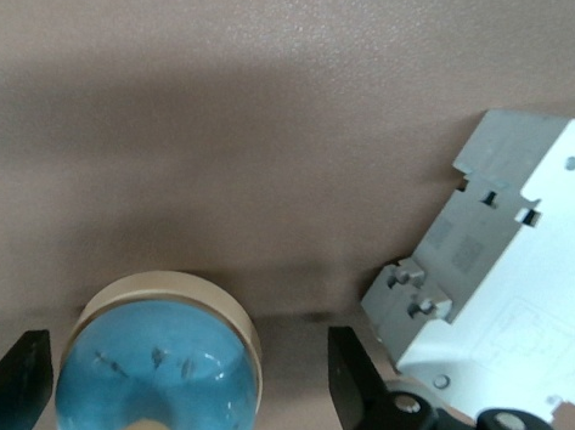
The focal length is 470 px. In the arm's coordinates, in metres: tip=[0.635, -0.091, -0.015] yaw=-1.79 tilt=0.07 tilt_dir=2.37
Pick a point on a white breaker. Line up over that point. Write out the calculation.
White breaker: at (508, 261)
Spot straight below the gripper: (189, 337)
Gap right in the image ~ 0.081 m
Gap up in the image ~ 0.045 m
Image right, in the arm's axes = (cos(yaw), sin(yaw)) = (cos(-1.79), sin(-1.79)) = (-0.217, -0.976)
Image up, in the arm's axes = (-sin(yaw), cos(yaw)) = (0.976, -0.217)
Move = gap right * image right + gap up * image up = 0.081 * (-0.217, -0.976) + 0.045 * (0.976, -0.217) = (0.026, -0.089) m
Goal = tip + move = (0.635, -0.091) + (0.026, -0.089) = (0.661, -0.180) m
Distance to move = sqrt(0.026**2 + (-0.089)**2) = 0.093 m
Already lined up (within 0.02 m)? 0.093 >= 0.02, so no
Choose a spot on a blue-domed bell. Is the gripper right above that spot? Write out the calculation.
Blue-domed bell: at (159, 383)
Spot straight below the gripper: (189, 337)
Gap right in the image ~ -0.004 m
Gap up in the image ~ 0.012 m (measured parallel to the ground, though from here the point appears below the landing spot)
Image right, in the arm's axes = (cos(yaw), sin(yaw)) = (cos(-1.79), sin(-1.79)) = (-0.217, -0.976)
Image up, in the arm's axes = (-sin(yaw), cos(yaw)) = (0.976, -0.217)
Move = gap right * image right + gap up * image up = -0.004 * (-0.217, -0.976) + 0.012 * (0.976, -0.217) = (0.013, 0.001) m
Goal = tip + move = (0.635, -0.091) + (0.013, 0.001) = (0.648, -0.090) m
Distance to move = sqrt(0.013**2 + 0.001**2) = 0.013 m
Lined up (within 0.02 m)? 0.013 < 0.02, so yes
